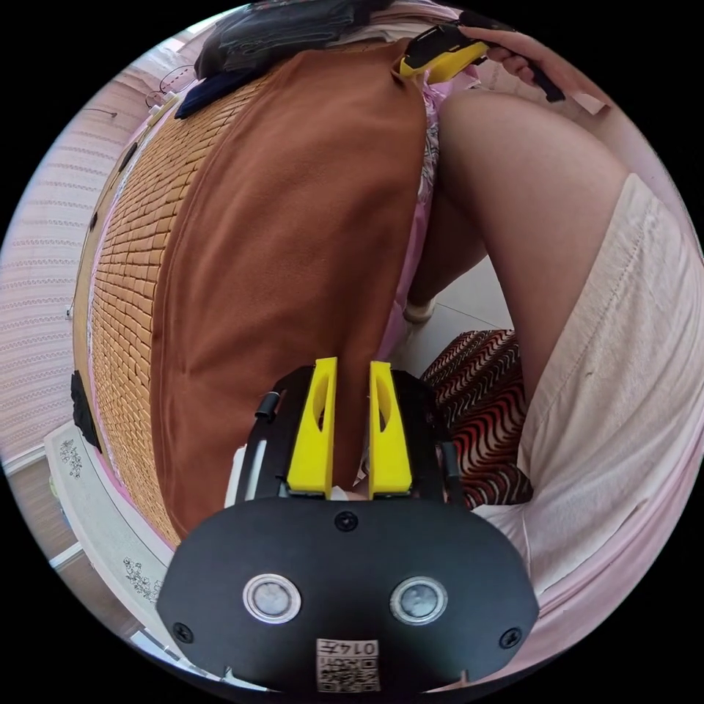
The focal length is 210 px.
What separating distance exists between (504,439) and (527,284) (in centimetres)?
18.1

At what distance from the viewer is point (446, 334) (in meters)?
0.658

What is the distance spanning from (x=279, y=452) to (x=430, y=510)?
5.5cm

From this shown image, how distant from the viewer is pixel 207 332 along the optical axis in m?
0.173

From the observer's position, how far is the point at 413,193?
130 millimetres

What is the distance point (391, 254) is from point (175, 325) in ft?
0.791

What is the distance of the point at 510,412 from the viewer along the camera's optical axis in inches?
8.69

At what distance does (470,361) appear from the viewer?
0.429 metres

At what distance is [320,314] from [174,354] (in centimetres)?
19.6

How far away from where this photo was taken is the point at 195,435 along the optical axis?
0.651 feet

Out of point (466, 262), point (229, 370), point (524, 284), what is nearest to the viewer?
point (524, 284)

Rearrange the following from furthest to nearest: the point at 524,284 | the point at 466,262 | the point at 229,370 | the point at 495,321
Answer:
the point at 495,321, the point at 466,262, the point at 229,370, the point at 524,284

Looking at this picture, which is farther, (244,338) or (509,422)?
(509,422)

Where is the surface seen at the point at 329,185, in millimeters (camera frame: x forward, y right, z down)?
(130, -19, -138)

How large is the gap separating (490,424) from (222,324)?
340mm

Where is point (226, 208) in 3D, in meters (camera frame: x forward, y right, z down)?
(0.148, -0.126, -0.149)

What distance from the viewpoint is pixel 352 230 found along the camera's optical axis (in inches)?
5.40

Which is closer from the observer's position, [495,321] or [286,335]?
[286,335]

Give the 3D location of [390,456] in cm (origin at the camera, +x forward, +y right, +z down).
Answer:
(6.9, 1.3, 3.5)

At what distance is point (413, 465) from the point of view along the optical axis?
66 millimetres

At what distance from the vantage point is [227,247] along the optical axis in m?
0.153

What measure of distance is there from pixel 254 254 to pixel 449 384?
436 millimetres

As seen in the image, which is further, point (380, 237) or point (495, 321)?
point (495, 321)
